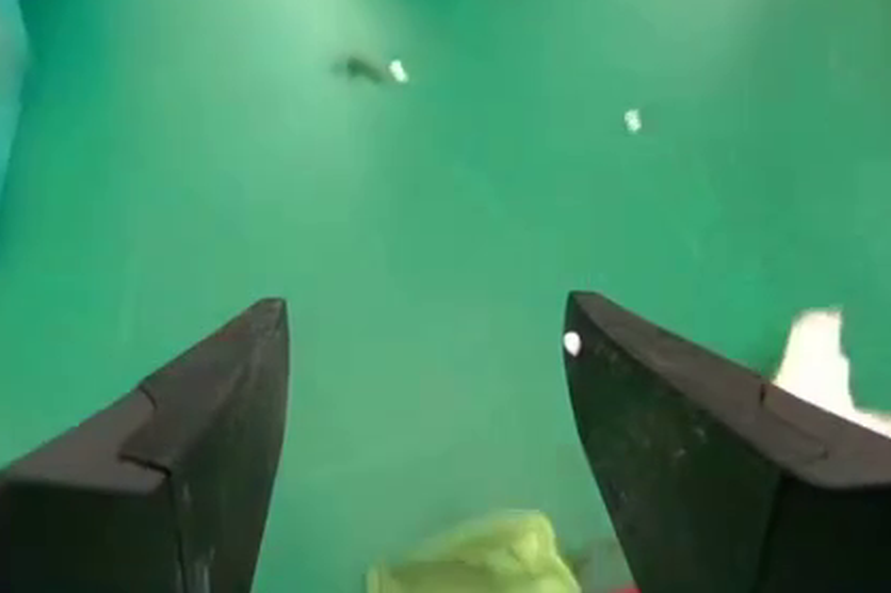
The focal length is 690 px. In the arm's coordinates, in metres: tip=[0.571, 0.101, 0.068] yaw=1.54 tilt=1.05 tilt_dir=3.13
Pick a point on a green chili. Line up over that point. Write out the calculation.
Green chili: pixel (470, 553)
Spot straight below the gripper: (402, 473)
Offset right in the image ~ 0.013 m
Offset up in the image ~ -0.020 m
Image right, in the arm's axes = (cos(yaw), sin(yaw)) = (cos(1.54), sin(1.54)) = (0.031, 1.000)
Image up, in the arm's axes = (-sin(yaw), cos(yaw)) = (-1.000, 0.031)
Move = offset right * image right + offset up * image up = 0.013 * (0.031, 1.000) + (-0.020) * (-1.000, 0.031) = (0.020, 0.012) m
Goal = tip + move = (0.571, 0.101) + (0.020, 0.012) = (0.591, 0.113) m
Distance to move = sqrt(0.020**2 + 0.012**2) = 0.023 m
Lined up before the move (within 0.02 m)? 0.023 >= 0.02, so no
